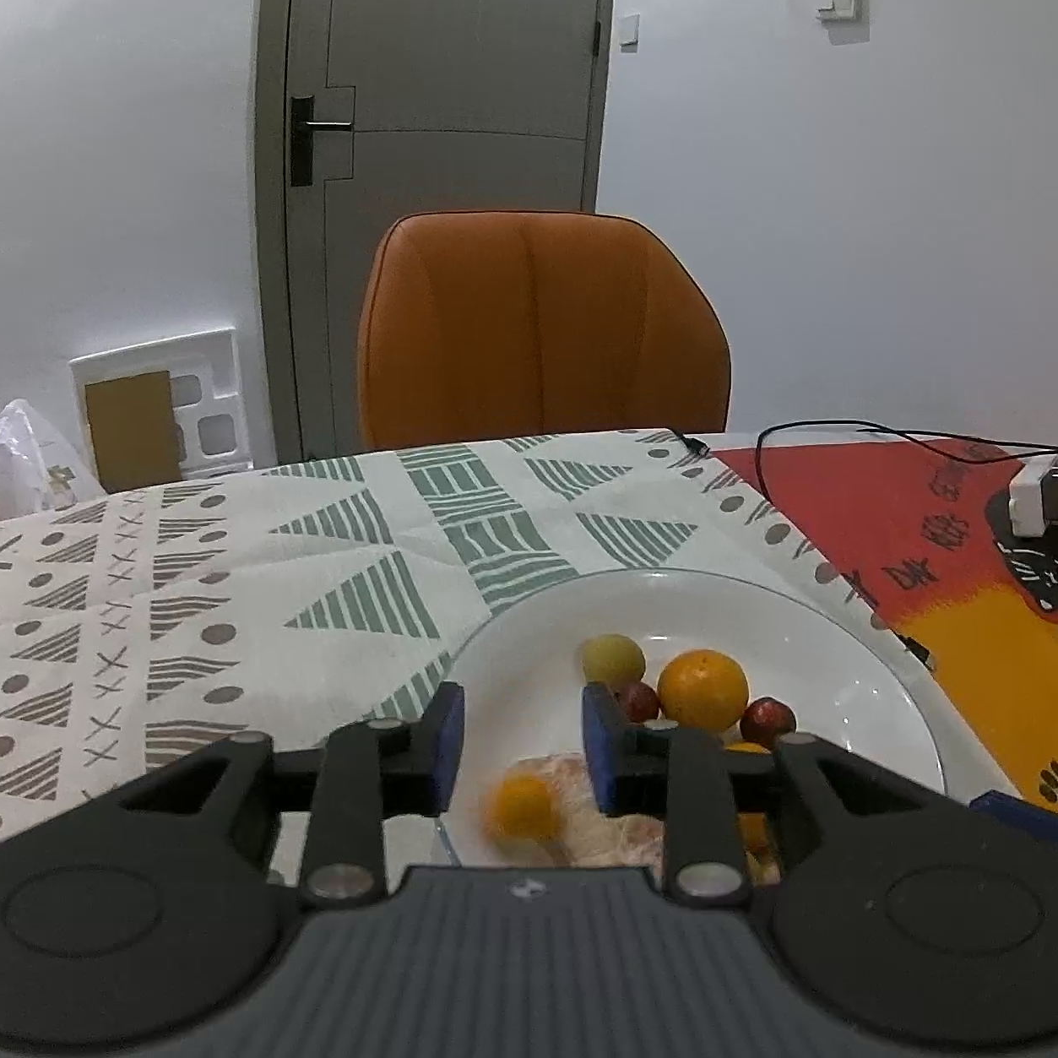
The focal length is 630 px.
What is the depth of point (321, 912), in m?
0.05
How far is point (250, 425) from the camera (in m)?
1.51
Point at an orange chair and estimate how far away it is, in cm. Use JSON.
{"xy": [541, 331], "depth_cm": 72.0}
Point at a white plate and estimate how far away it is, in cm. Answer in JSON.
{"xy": [854, 652], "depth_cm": 25.8}
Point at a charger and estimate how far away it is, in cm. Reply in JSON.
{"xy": [1056, 496], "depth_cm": 40.6}
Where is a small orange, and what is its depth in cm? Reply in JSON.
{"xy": [524, 810], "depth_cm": 20.2}
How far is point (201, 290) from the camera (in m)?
1.29
